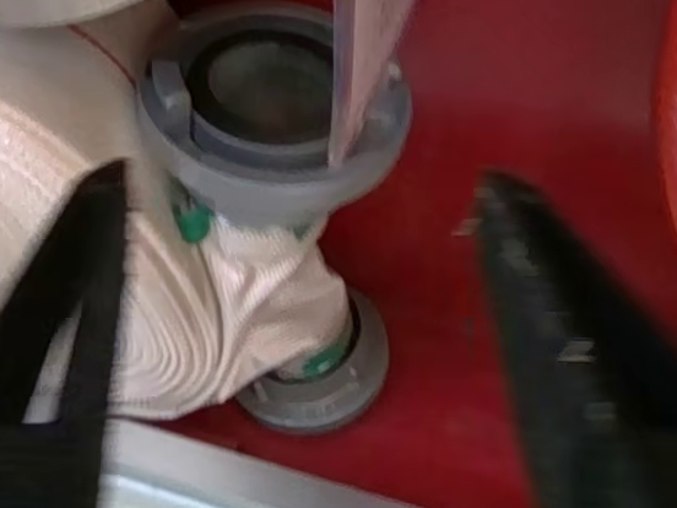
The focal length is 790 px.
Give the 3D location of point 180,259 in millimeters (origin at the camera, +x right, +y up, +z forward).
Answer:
(-70, -2, 347)

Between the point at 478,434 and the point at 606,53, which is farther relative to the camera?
the point at 478,434

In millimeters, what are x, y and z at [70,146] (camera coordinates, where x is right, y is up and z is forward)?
(-100, 40, 286)

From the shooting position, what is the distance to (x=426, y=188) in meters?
0.425

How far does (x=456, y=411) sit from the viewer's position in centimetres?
53.1

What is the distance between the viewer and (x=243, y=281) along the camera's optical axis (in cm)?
36.7

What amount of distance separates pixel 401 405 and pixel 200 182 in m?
0.279

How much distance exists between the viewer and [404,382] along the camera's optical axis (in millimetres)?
541

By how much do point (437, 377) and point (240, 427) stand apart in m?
0.132

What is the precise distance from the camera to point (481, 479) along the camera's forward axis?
1.668ft

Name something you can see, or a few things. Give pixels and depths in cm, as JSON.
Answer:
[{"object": "grey hose coupling", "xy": [270, 100], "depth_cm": 33.2}]

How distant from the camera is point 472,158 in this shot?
39.9 centimetres

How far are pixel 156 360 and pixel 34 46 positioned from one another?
0.602 feet

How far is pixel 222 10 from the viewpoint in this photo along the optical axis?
1.136 ft

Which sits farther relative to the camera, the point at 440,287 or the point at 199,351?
the point at 440,287

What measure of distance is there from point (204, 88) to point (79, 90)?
0.172 feet

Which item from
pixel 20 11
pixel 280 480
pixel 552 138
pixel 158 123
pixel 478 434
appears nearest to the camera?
pixel 20 11

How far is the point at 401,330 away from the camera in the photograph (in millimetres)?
542
